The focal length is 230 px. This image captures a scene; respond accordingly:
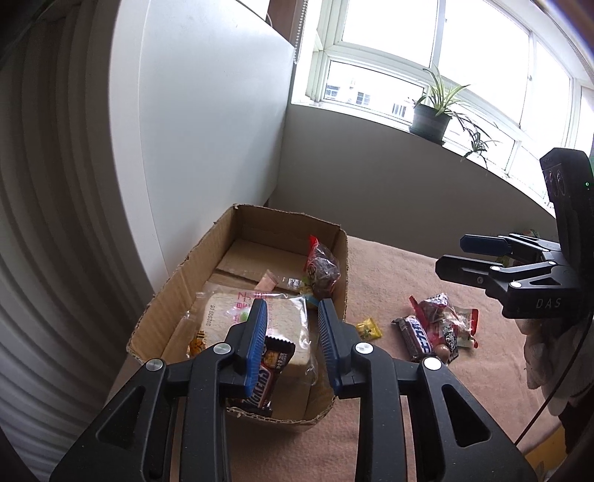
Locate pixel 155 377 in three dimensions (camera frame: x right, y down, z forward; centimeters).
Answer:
(-4.6, 4.4, 5.7)

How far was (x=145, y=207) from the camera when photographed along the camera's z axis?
0.188m

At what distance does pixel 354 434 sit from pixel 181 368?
18.6 centimetres

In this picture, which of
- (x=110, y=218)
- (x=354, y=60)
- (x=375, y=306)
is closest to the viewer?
(x=110, y=218)

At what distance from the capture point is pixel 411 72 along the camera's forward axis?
3.157 ft

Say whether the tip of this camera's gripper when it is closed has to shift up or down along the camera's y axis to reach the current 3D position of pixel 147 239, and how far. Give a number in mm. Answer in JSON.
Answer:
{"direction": "up", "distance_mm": 42}

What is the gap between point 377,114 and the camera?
1.196 m

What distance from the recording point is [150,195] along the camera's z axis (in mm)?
199

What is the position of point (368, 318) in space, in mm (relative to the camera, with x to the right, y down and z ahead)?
(97, 92, 270)

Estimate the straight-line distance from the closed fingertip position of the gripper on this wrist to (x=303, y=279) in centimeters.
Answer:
14.4

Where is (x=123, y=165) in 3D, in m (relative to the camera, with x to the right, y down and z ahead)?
(-0.139, -0.066, 0.141)

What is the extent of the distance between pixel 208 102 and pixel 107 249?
22.6 cm

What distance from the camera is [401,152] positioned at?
2.166ft

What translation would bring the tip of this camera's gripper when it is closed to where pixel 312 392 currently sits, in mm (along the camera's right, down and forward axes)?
(18, 101, 51)

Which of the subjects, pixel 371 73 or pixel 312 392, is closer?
pixel 312 392

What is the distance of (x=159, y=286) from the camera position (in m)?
0.237

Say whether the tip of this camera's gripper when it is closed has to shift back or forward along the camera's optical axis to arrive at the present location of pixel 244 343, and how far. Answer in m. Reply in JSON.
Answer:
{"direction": "back", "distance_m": 0.049}

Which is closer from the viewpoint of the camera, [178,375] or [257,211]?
[178,375]

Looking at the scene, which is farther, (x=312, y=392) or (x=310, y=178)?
(x=310, y=178)

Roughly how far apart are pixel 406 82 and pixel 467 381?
1.560 meters

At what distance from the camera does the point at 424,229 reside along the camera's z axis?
2.617 ft

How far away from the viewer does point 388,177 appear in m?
0.719

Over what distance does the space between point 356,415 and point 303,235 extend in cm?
24.7

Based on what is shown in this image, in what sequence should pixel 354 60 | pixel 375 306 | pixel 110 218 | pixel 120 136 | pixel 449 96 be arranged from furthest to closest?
1. pixel 354 60
2. pixel 449 96
3. pixel 375 306
4. pixel 110 218
5. pixel 120 136

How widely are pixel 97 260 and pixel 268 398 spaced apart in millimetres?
277

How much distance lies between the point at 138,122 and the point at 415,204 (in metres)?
0.848

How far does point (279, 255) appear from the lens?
0.338m
